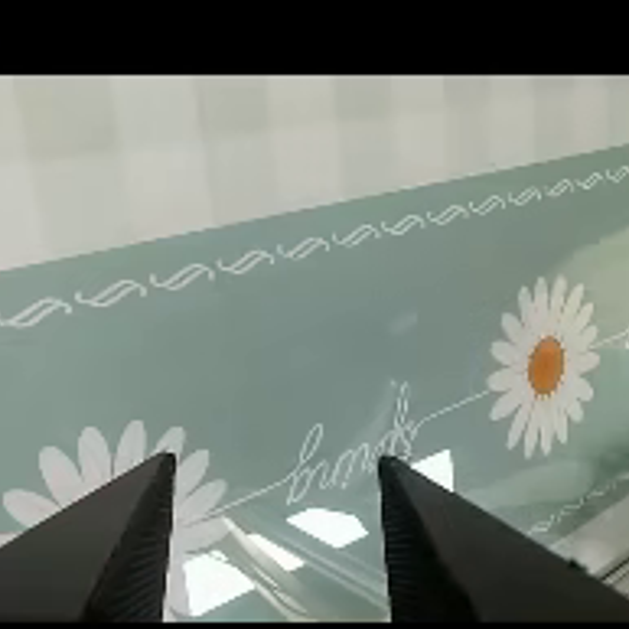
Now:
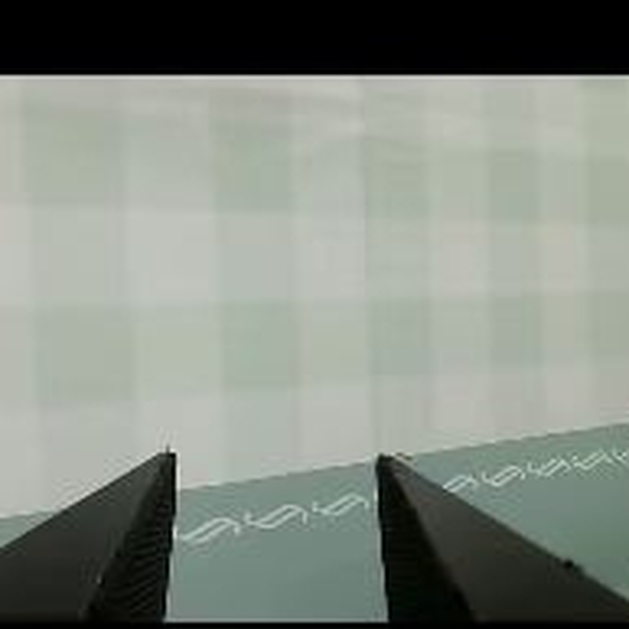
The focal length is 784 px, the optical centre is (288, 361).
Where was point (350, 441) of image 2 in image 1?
[182, 210]
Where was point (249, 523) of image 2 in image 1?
[79, 304]
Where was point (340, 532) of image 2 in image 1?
[183, 307]
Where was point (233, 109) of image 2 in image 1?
out of view
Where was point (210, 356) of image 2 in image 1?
[4, 123]
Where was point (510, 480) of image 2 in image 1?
[361, 241]
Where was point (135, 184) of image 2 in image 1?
out of view
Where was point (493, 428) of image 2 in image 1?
[340, 187]
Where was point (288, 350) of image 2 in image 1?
[97, 111]
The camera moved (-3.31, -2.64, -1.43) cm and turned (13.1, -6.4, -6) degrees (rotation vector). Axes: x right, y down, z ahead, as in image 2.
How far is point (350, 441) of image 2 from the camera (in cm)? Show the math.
Same point in image 1: (182, 210)
Lens distortion: small
Without the rotation = (182, 210) rotated by (-13.1, 6.4, 6) degrees = (278, 386)
Disparity in x = 278 − 350 = -72 px
Pixels from centre = 278 − 288 = -10 px
Depth = (focal length × move right − pixels from centre × move ahead) ÷ disparity = (784 × (-3.31) − (-10) × (-1.43)) ÷ (-72) = (-2595.04 − 14.3) ÷ (-72) = -2609.34 ÷ (-72) = 36.2 cm
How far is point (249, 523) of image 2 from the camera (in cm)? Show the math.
Same point in image 1: (79, 304)
Lens distortion: small
Without the rotation = (79, 304) rotated by (-13.1, 6.4, 6) degrees = (167, 467)
Disparity in x = 167 − 249 = -82 px
Pixels from centre = 167 − 288 = -121 px
Depth = (focal length × move right − pixels from centre × move ahead) ÷ disparity = (784 × (-3.31) − (-121) × (-1.43)) ÷ (-82) = (-2595.04 − 173.03) ÷ (-82) = -2768.07 ÷ (-82) = 33.8 cm
